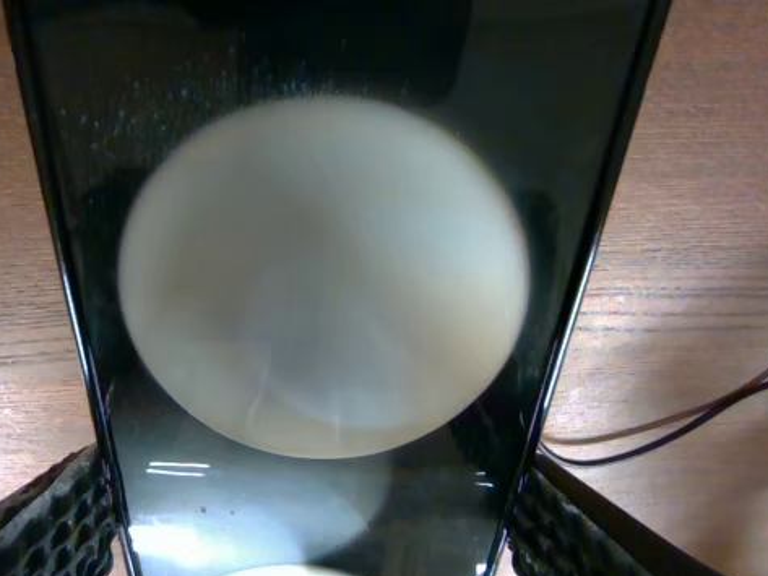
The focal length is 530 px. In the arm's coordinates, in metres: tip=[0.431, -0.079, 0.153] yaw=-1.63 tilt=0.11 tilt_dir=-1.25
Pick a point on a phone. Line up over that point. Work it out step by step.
Phone: pixel (323, 292)
Going straight down, the gripper lands at: (318, 479)
Offset right in the image ~ 0.000 m
Offset up in the image ~ 0.039 m
Image right, in the arm's axes = (cos(yaw), sin(yaw)) = (cos(-1.63), sin(-1.63)) = (-0.059, -0.998)
Image up, in the arm's axes = (-sin(yaw), cos(yaw)) = (0.998, -0.059)
Move = offset right * image right + offset up * image up = 0.000 * (-0.059, -0.998) + 0.039 * (0.998, -0.059) = (0.039, -0.002) m
New position = tip + move = (0.431, -0.079) + (0.039, -0.002) = (0.470, -0.081) m
Distance to move = sqrt(0.039**2 + (-0.002)**2) = 0.039 m
Lined up already (within 0.02 m)? 0.039 >= 0.02, so no
